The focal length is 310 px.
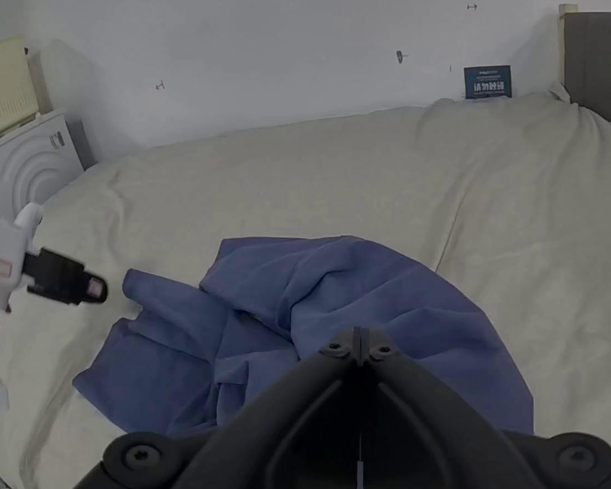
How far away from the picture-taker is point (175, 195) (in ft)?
2.30

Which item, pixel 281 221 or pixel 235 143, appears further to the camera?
pixel 235 143

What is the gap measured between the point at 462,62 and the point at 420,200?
2.478 ft

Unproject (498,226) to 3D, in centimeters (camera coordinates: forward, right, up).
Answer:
(34.8, 24.4, 1.6)

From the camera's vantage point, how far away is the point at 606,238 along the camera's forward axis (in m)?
0.26

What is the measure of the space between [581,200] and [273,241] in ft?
1.49

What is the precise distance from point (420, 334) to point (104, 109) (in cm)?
170.2

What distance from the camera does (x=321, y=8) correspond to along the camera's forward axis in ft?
2.77

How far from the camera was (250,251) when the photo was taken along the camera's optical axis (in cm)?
42.0

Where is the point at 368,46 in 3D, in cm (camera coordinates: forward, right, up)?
(89.1, 19.5, 65.9)

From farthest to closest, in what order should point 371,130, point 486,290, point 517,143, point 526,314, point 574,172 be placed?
point 371,130
point 517,143
point 574,172
point 486,290
point 526,314

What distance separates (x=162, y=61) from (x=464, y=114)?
1179 mm

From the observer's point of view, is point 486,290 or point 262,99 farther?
point 262,99

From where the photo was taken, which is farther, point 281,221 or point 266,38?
point 266,38

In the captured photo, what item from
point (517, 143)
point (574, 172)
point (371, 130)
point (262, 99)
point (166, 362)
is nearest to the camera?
point (166, 362)

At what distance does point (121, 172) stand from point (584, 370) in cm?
128.1

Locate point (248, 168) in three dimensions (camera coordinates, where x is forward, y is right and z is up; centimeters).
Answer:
(73.4, -13.9, 17.8)

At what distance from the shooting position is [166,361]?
1.067ft

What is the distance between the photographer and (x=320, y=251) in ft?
1.01

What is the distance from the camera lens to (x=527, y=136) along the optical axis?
1.685 feet

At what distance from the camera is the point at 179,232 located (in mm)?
551

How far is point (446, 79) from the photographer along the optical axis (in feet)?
2.92

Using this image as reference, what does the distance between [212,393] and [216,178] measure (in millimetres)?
554
